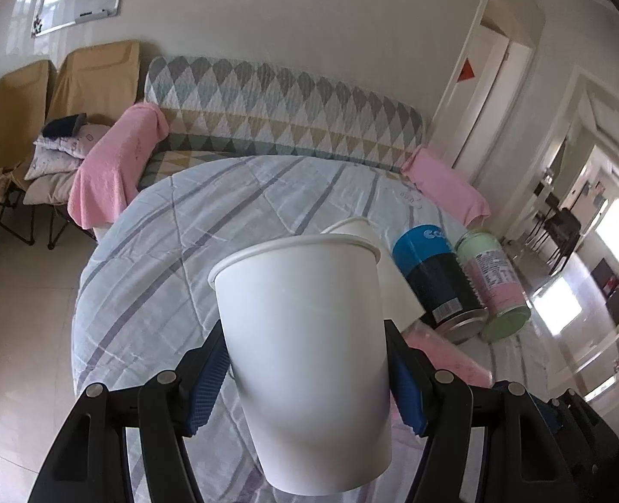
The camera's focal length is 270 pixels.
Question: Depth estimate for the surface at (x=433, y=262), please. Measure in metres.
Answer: Close to 0.220 metres.

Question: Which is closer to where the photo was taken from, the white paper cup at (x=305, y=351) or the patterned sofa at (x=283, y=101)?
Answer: the white paper cup

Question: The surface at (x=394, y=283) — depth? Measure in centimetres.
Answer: Depth: 17.7 centimetres.

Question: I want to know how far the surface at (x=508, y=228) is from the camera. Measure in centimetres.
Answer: It's about 221.2 centimetres away.

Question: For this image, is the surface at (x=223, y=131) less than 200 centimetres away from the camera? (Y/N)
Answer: Y

